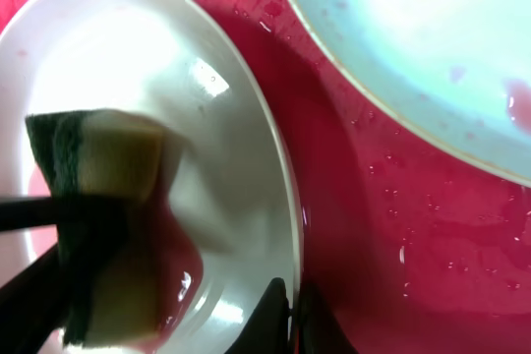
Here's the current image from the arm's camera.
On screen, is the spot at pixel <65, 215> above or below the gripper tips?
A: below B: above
B: above
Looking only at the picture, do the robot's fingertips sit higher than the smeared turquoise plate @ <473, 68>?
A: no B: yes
A: no
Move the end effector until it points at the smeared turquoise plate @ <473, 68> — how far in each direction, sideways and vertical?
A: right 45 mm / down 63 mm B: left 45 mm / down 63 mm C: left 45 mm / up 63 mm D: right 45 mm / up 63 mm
D: right 45 mm / up 63 mm
